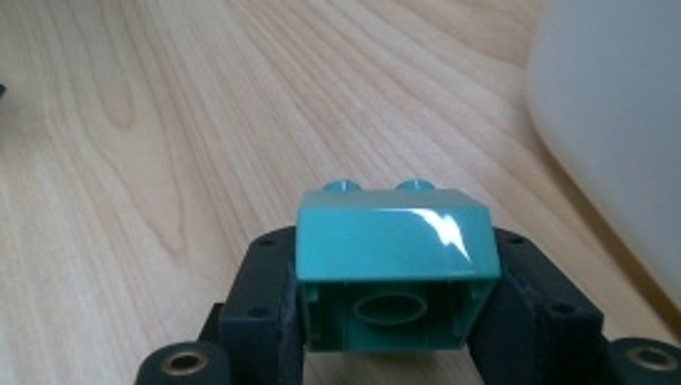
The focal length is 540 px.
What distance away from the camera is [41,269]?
13.0 centimetres

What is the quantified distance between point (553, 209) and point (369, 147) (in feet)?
0.173

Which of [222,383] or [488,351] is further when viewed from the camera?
[488,351]

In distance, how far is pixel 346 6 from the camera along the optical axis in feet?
0.637

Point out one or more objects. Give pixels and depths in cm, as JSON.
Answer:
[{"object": "teal toy brick", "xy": [396, 267], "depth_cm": 8.0}]

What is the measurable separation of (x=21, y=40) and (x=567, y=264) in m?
0.182

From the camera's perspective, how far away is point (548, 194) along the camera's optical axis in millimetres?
147

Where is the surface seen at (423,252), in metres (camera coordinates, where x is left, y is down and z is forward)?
(-0.013, 0.009, 0.081)

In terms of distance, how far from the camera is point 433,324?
93 millimetres

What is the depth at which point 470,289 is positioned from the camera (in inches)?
3.37

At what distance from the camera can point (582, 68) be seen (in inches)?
4.73

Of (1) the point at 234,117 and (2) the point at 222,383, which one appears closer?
(2) the point at 222,383

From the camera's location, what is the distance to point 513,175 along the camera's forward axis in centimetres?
15.0

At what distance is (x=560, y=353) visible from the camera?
70 mm

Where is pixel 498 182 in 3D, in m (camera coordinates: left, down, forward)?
(-0.043, -0.003, 0.149)

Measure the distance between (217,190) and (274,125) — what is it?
2.7cm

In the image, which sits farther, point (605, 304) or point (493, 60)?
point (493, 60)
